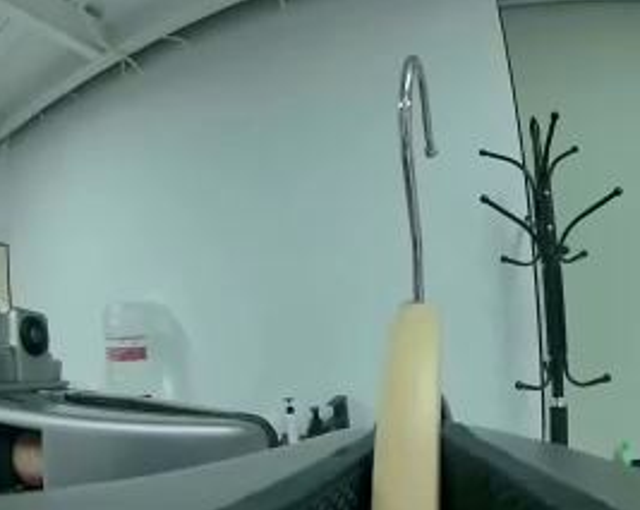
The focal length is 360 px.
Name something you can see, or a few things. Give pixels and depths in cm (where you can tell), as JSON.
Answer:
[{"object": "hanger", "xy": [401, 472]}, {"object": "coat rack", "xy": [552, 262], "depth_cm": 77.7}]

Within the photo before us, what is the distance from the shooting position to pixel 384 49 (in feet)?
4.29

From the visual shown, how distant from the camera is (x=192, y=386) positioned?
1.66 meters

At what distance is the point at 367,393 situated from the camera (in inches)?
50.71

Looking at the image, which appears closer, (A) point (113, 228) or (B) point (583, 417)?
(B) point (583, 417)

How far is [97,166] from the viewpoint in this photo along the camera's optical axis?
2075 mm

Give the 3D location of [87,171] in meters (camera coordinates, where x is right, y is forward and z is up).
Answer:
(-1.438, 2.120, 0.491)

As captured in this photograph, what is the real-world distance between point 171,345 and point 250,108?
1110 millimetres

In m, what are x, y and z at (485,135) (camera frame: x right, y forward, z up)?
(0.557, 1.121, 0.421)

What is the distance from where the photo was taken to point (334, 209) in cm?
137.0

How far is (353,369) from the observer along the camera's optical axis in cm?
131.5

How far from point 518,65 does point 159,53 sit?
1.88 m

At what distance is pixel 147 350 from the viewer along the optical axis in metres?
1.58

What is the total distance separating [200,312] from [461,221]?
3.880 ft

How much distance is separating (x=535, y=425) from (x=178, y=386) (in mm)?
1488

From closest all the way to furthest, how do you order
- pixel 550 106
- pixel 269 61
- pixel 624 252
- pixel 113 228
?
1. pixel 624 252
2. pixel 550 106
3. pixel 269 61
4. pixel 113 228

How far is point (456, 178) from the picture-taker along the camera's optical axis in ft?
3.81

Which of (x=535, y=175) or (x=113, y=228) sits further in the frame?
(x=113, y=228)
